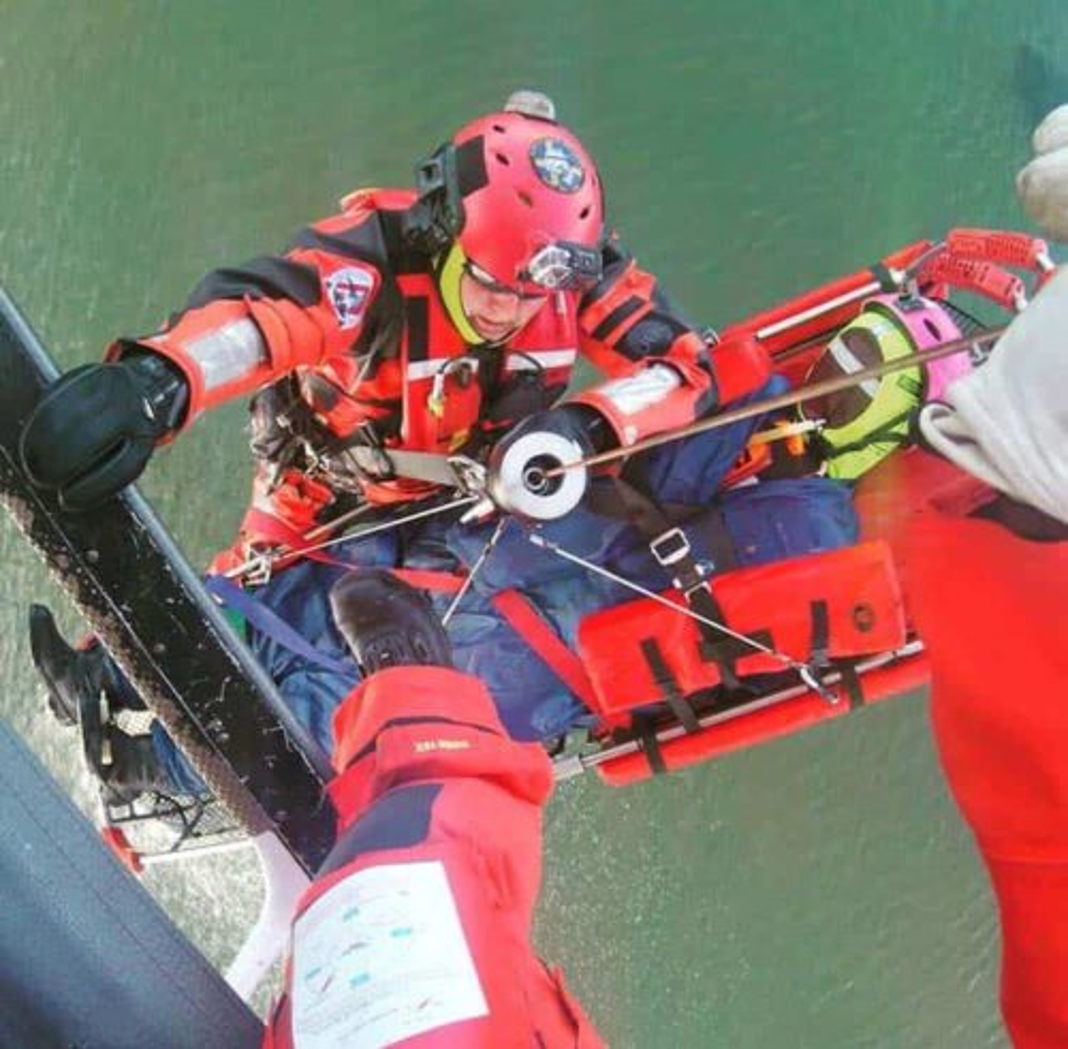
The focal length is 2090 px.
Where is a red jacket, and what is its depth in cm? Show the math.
Location: (411, 345)
Edges: (116, 345), (763, 364)
Span in the image = √((763 - 116)² + (364 - 345)²) = 647 px
Actual span ≈ 97.2 cm
Depth = focal length × actual span / span in the image = 2090 × 97.2 / 647 = 314.0 cm
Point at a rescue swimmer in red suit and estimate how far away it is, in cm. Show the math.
Location: (428, 381)
Edges: (63, 496), (755, 342)
Span in the image = √((755 - 63)² + (496 - 342)²) = 709 px
Actual span ≈ 107.0 cm
Depth = focal length × actual span / span in the image = 2090 × 107.0 / 709 = 315.4 cm
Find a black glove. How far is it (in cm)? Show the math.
Location: (101, 428)
Edges: (35, 483), (174, 366)
Span in the image = √((174 - 35)² + (483 - 366)²) = 182 px
Actual span ≈ 22.0 cm
Depth = focal length × actual span / span in the image = 2090 × 22.0 / 182 = 252.6 cm
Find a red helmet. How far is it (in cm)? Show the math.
Location: (515, 199)
Edges: (451, 139), (599, 274)
Span in the image = √((599 - 451)² + (274 - 139)²) = 200 px
Actual span ≈ 29.3 cm
Depth = focal length × actual span / span in the image = 2090 × 29.3 / 200 = 306.2 cm
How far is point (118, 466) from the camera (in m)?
2.541
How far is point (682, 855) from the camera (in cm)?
441.9
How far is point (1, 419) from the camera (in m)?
2.504
